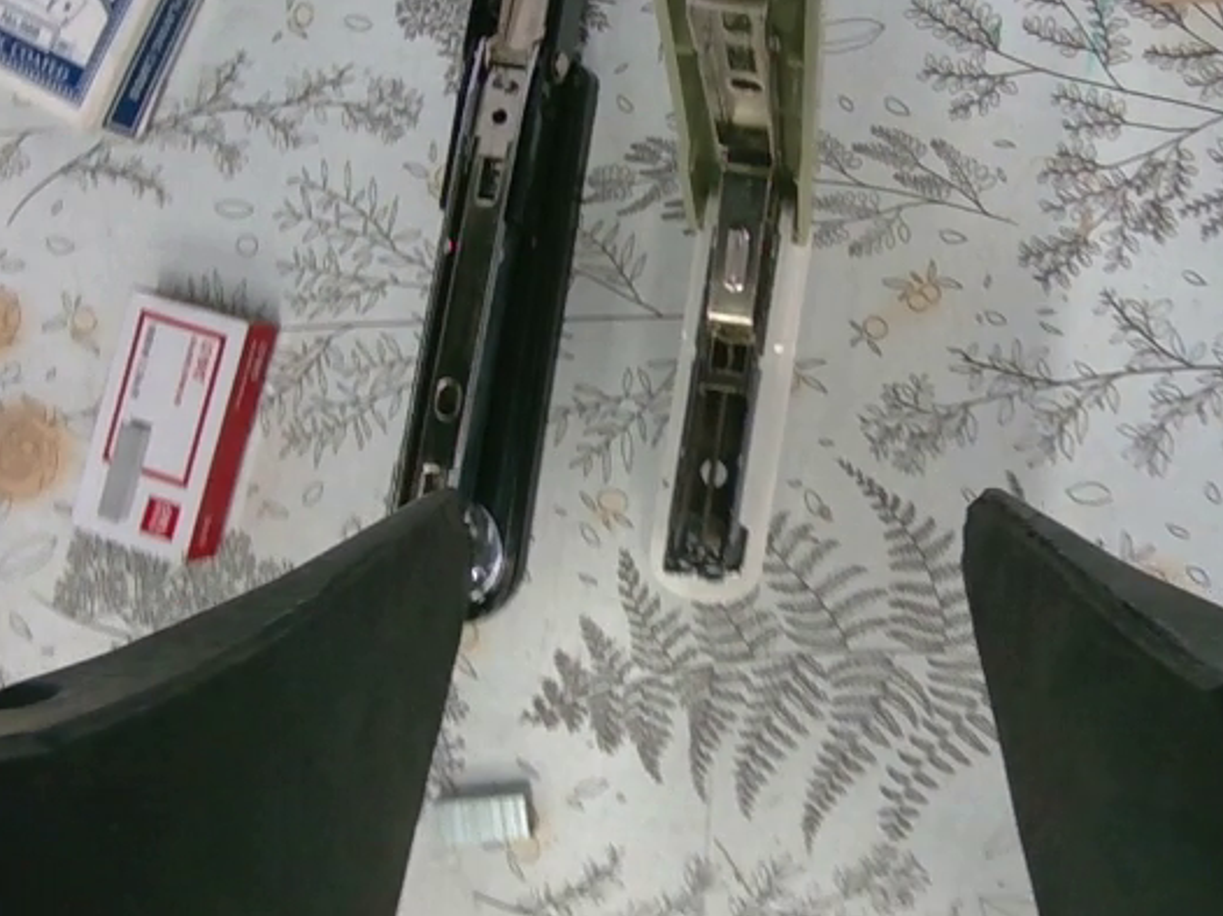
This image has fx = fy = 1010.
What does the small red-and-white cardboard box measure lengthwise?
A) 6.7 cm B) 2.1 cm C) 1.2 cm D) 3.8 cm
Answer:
A
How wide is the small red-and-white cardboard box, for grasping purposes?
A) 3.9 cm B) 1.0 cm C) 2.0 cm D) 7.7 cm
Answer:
A
